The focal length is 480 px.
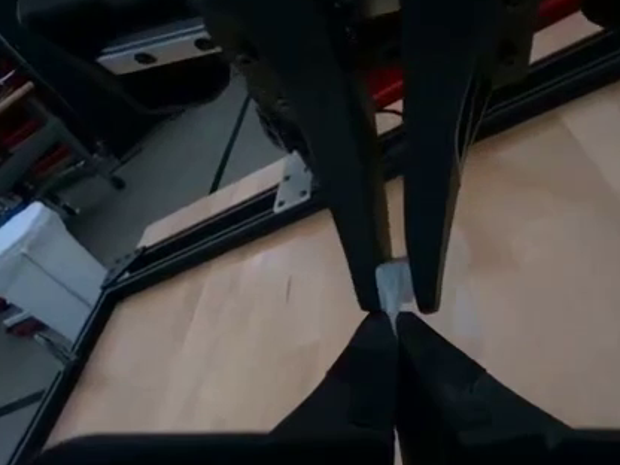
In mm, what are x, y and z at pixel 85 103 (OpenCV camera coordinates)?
(-1813, -1045, 4121)

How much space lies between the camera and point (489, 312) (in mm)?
333

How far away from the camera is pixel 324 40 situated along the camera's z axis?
109mm

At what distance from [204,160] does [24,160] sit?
1.227 m

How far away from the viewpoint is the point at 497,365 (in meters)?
0.300

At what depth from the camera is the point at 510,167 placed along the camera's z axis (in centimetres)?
43.0

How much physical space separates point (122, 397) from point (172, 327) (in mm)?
88

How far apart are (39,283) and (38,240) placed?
199mm

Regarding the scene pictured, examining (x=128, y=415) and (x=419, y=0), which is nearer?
(x=419, y=0)

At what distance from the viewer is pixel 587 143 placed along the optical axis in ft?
1.301

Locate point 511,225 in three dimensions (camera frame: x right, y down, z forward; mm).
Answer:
(164, -5, 379)

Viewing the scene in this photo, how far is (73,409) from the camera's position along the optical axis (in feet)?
1.800

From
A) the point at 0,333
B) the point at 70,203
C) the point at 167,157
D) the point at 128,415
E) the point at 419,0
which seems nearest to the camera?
the point at 419,0

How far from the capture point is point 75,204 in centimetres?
420.3

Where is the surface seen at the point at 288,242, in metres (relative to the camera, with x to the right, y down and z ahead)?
(-0.023, 0.011, 0.552)

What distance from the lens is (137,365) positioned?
540 millimetres

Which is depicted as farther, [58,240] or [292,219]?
[58,240]

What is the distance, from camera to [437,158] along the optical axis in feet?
0.336

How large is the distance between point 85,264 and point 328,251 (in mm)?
2184

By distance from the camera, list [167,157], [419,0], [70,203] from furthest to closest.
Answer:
[70,203], [167,157], [419,0]

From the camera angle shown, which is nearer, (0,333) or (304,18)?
(304,18)

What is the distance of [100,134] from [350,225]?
4546 mm

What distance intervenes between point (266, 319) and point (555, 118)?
13.35 inches
